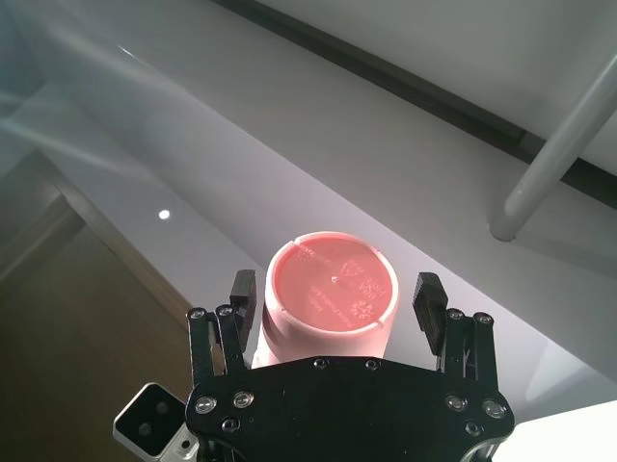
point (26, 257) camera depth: 133.9 cm
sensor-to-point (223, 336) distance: 14.2 cm
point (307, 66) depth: 100.6 cm
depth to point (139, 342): 116.6 cm
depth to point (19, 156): 157.4 cm
